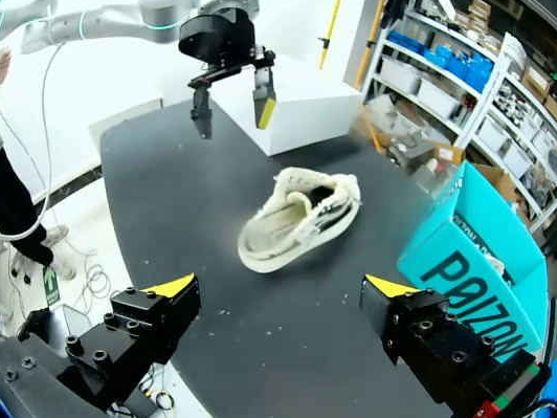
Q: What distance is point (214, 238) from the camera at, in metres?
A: 0.357 metres from the camera.
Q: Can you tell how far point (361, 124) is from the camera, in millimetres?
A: 2099 millimetres or so.
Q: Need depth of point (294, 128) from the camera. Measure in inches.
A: Looks like 19.2 inches.
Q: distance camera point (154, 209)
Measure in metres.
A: The depth is 0.372 metres.
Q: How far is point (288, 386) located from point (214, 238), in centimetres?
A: I get 25.9 centimetres.
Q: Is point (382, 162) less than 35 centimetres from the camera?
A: No
